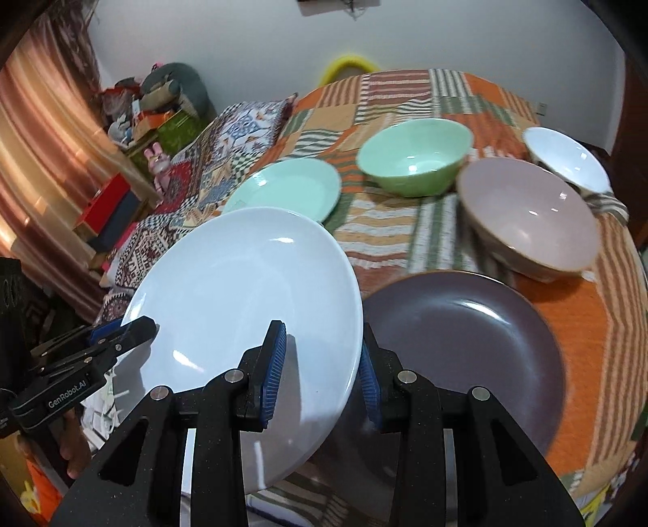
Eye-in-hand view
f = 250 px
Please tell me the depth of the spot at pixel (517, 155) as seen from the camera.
9.6 in
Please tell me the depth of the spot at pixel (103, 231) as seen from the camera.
26.5 in
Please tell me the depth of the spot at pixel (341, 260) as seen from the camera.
4.9 in
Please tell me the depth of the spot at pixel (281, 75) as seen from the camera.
44.6 in
